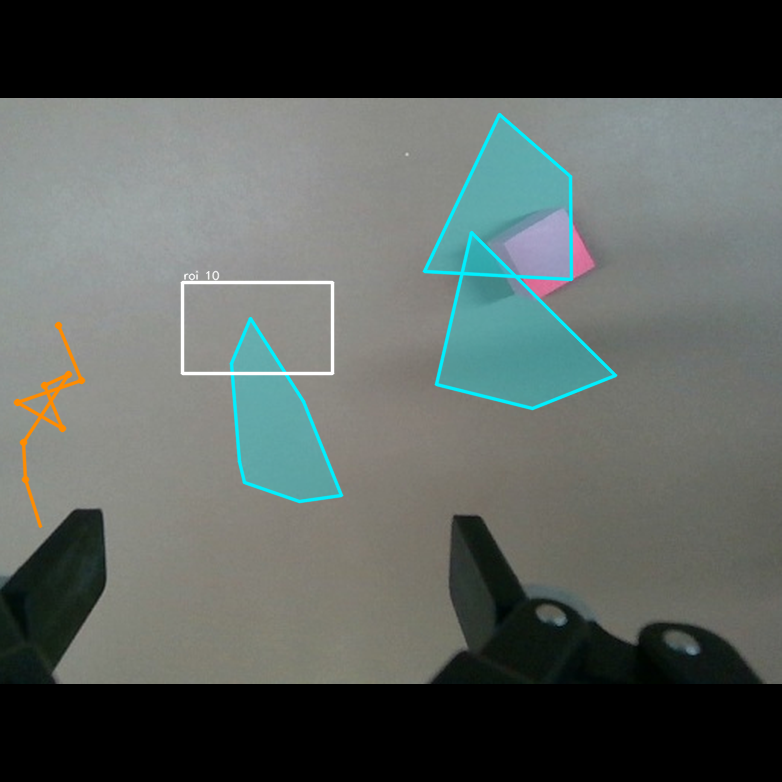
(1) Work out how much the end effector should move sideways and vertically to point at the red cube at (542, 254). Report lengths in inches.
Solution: Right: 8.1 inches, up: 3.7 inches.
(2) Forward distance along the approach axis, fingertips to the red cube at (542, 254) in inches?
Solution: 14.0 inches.
